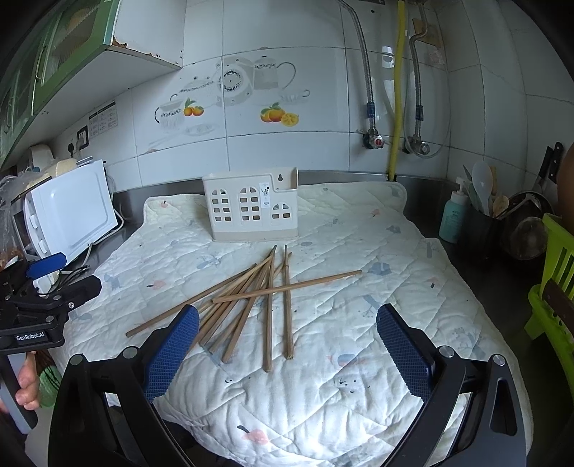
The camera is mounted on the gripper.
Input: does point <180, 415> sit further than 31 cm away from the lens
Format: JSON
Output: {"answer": false}
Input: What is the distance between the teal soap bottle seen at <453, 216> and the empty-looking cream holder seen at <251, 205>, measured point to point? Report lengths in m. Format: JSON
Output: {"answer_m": 0.466}
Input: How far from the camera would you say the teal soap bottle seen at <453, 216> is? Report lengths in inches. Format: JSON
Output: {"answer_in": 16.2}
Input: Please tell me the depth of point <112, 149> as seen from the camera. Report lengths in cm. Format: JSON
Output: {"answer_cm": 55.2}
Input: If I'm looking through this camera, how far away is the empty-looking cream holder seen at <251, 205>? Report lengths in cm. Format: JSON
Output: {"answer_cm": 43.5}
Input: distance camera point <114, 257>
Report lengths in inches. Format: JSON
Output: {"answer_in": 16.9}
